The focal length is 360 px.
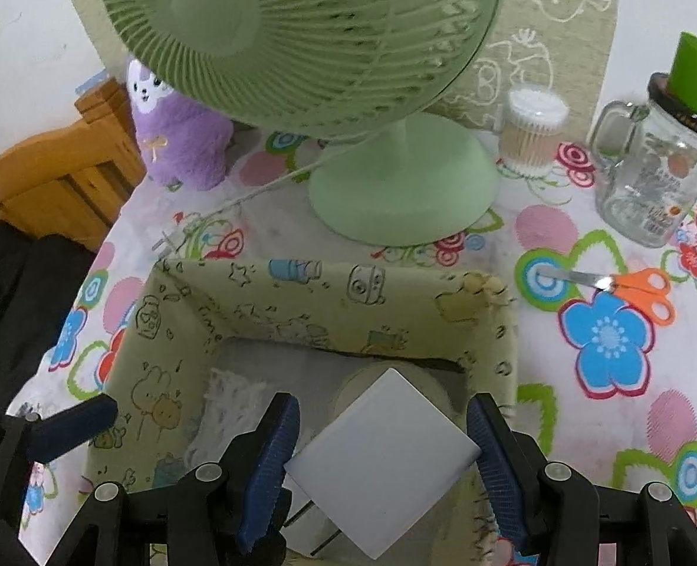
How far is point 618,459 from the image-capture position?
0.547 ft

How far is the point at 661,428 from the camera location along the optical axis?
0.166 meters

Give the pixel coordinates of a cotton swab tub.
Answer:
(530, 132)

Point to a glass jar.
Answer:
(663, 188)

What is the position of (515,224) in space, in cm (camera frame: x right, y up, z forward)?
(13.7, 5.0, 27.7)

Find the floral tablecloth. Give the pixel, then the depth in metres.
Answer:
(610, 341), 0.210 metres

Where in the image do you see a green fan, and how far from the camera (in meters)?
(298, 23), 0.111 meters

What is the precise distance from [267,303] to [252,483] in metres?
0.125

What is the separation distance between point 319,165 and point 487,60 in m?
0.198

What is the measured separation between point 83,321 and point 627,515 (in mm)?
452

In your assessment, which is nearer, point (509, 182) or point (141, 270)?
point (509, 182)

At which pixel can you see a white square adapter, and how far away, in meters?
(386, 460), 0.092 meters

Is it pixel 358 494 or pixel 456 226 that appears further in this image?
pixel 456 226

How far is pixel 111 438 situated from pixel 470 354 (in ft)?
0.661

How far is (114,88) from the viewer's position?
13.94 inches

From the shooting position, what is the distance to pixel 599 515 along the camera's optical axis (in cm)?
5.4

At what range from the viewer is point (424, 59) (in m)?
0.129

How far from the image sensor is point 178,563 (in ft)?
0.153

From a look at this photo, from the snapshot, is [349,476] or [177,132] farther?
[177,132]

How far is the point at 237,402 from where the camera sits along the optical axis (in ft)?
0.706

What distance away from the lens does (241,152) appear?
0.406 m

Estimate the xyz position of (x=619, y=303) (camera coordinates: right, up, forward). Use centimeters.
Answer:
(20.7, -1.3, 22.2)
